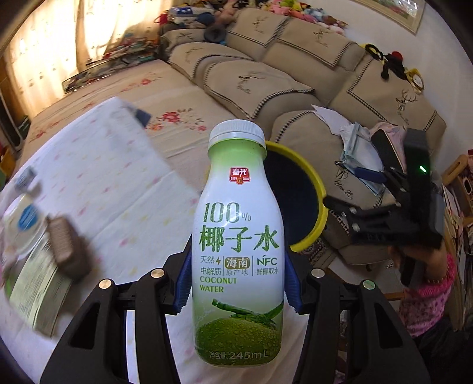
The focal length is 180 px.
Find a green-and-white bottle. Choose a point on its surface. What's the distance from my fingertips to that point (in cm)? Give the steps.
Where the fingertips would meet: pixel (234, 242), depth ≈ 13.1 cm
Green-and-white bottle: pixel (239, 231), depth ≈ 8.7 cm
Ahead = object depth - fingertip depth = 8.7 - 13.1 = -4.4 cm
Right of the fingertips ≈ 0.2 cm
Down from the fingertips ≈ -1.7 cm
Total distance = √(ahead² + right² + down²) = √((-4.4)² + 0.2² + (-1.7)²) = 4.7 cm
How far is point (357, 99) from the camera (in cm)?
89.0
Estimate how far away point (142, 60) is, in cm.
155.1
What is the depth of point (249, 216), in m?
0.091
